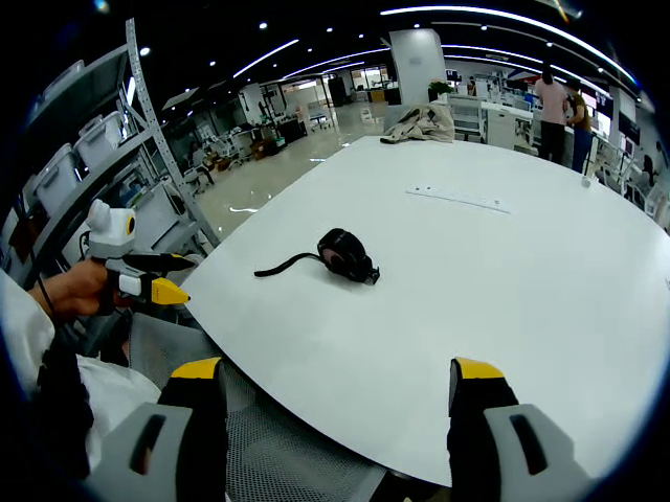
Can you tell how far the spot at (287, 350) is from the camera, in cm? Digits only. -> 32.8
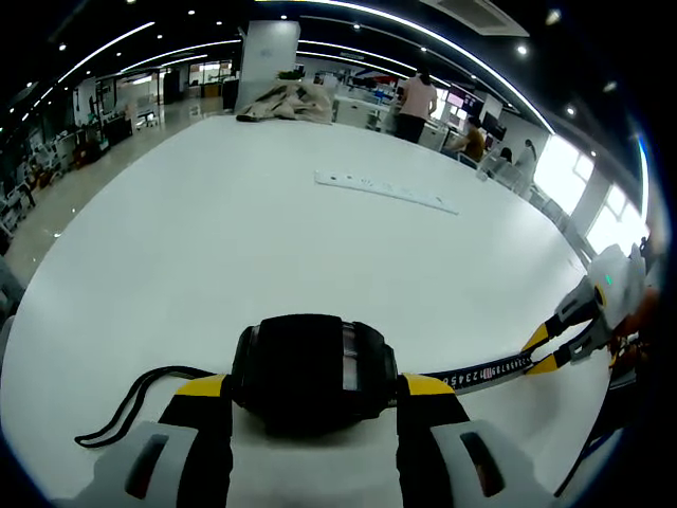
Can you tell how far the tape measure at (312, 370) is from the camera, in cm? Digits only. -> 7.5
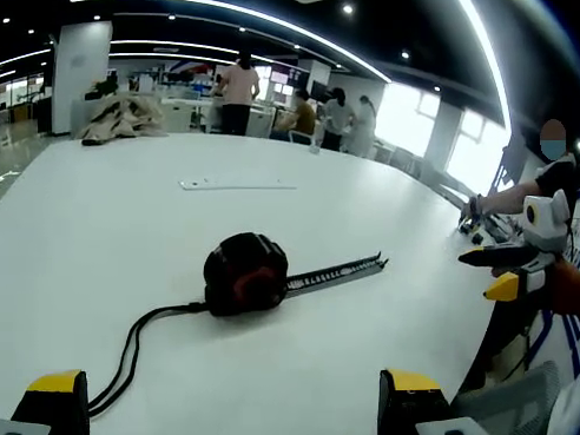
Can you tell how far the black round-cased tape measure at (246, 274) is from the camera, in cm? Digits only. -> 22.5
